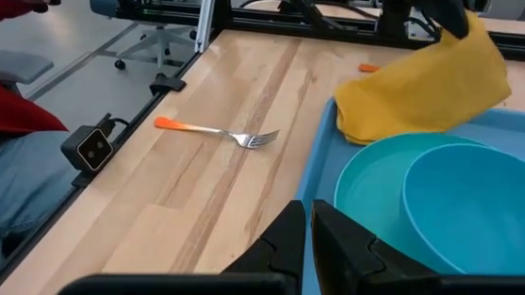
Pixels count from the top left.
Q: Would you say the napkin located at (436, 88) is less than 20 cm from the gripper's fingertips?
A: No.
